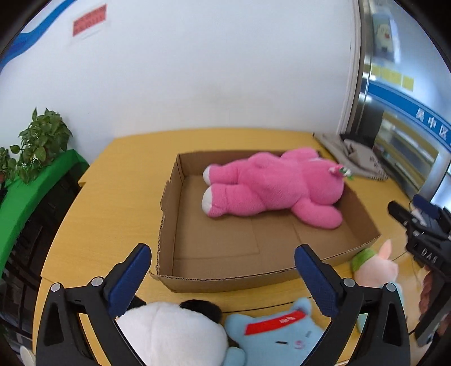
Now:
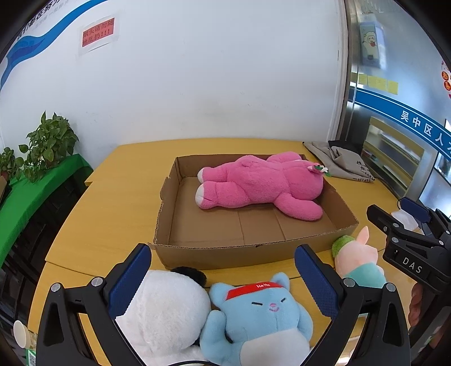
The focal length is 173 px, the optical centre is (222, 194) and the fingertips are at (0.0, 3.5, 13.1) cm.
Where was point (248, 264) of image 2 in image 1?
[265, 285]
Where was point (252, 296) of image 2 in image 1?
[276, 333]
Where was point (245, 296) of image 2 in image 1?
[267, 333]
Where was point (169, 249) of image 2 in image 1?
[176, 280]
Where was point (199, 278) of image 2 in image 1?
[213, 313]
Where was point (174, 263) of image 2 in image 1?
[181, 289]
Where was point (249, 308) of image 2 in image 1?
[272, 348]
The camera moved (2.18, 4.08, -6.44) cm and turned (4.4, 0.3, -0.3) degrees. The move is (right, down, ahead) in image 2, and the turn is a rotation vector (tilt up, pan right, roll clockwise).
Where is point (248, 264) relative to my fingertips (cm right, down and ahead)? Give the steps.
Same point in image 1: (265, 285)
Lens distortion: too large to triangulate
Depth by eye: about 31.3 cm
Right of the camera: about 4.9 cm
Down from the camera: about 13.5 cm
Offset = (right, down, depth) - fingertips = (4.9, 13.5, 31.3) - (0.0, 3.5, 13.1) = (4.9, 10.0, 18.2) cm
Between the fingers? no
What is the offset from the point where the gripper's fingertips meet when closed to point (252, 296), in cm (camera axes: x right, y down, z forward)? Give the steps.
Same point in image 1: (276, 333)
Lens distortion: too large to triangulate
Depth by eye: about 20.0 cm
Right of the camera: about 4.0 cm
Down from the camera: about 13.6 cm
Offset = (right, down, depth) - fingertips = (4.0, 13.6, 20.0) - (0.0, 3.5, 13.1) = (4.0, 10.1, 6.9) cm
Between the fingers? no
